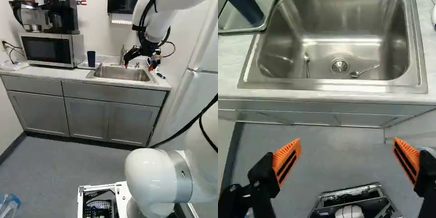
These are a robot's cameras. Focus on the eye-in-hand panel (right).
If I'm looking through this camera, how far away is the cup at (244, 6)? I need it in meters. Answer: Depth: 0.476 m.
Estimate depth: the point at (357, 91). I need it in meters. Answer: 0.365 m or so.
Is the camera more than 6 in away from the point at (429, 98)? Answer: Yep.
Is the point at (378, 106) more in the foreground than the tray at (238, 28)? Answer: Yep.
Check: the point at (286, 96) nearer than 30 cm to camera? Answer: Nope.
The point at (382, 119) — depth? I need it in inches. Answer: Estimated at 25.4 in.
